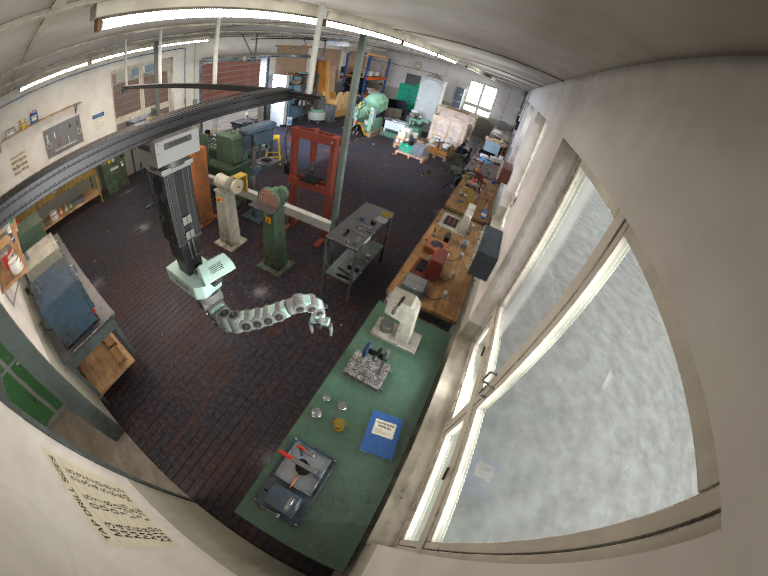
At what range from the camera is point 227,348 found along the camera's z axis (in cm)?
287.3

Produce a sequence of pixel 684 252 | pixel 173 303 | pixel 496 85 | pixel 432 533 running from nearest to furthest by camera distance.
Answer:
pixel 684 252 < pixel 432 533 < pixel 173 303 < pixel 496 85

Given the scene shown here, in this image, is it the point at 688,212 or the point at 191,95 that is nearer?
the point at 688,212

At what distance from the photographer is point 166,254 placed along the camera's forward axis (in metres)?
3.605

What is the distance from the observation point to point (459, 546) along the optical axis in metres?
0.671

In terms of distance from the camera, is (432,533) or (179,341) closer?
(432,533)

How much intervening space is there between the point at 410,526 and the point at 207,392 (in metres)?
2.244

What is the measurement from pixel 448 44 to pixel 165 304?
4.252 metres

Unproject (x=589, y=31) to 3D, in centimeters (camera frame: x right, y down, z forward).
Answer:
(52.0, -64.9, 43.5)

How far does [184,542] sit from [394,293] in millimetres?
1969

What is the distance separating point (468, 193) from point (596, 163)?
12.368 feet

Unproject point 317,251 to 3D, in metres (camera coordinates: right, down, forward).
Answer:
(-0.961, -0.527, 4.270)

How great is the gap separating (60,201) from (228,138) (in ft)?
14.497

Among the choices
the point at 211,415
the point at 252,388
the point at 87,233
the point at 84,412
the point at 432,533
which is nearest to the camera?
the point at 432,533

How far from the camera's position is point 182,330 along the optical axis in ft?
9.402

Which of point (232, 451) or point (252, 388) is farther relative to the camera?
point (252, 388)

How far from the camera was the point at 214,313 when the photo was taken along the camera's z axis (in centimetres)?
151.4

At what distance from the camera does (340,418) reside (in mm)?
1739

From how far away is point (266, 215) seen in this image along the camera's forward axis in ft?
10.423

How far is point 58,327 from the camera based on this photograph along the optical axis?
1360mm

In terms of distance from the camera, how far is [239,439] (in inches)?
88.61

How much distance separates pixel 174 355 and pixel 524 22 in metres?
3.706

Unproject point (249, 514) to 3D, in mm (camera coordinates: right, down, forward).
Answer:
(-756, 1273, 1243)
